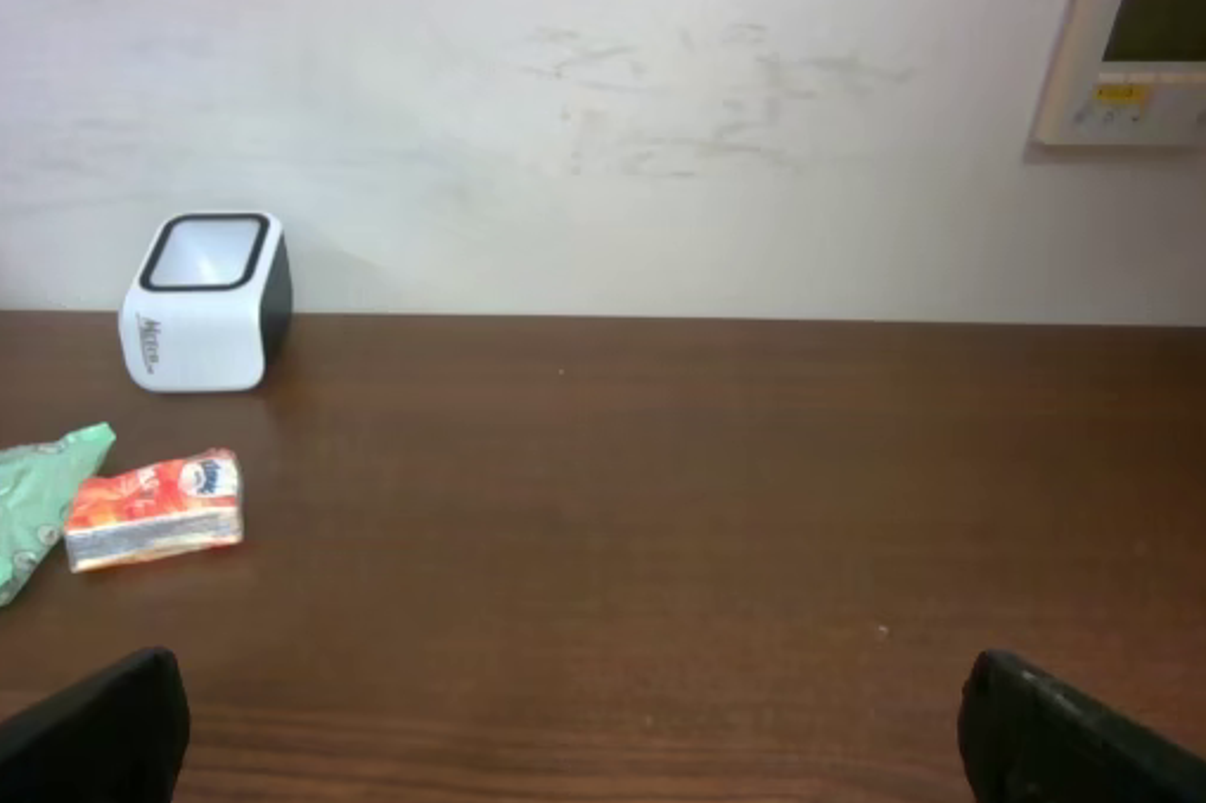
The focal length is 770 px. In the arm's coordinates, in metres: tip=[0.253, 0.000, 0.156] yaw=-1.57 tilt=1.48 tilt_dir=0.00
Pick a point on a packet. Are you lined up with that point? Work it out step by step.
Packet: at (152, 515)
Spot straight below the gripper: below the image
Offset right in the image ≈ -0.192 m
Offset up in the image ≈ 0.218 m
Image right, in the arm's axes = (cos(yaw), sin(yaw)) = (cos(-1.57), sin(-1.57)) = (0.001, -1.000)
Image up, in the arm's axes = (-sin(yaw), cos(yaw)) = (1.000, 0.001)
Move = offset right · image right + offset up · image up = -0.192 · (0.001, -1.000) + 0.218 · (1.000, 0.001) = (0.218, 0.192) m
Goal = tip + move = (0.253, 0.000) + (0.218, 0.192) = (0.471, 0.192) m
Length of the move = √(0.218² + 0.192²) = 0.290 m
Lined up (within 0.02 m)? 0.290 ≥ 0.02, so no
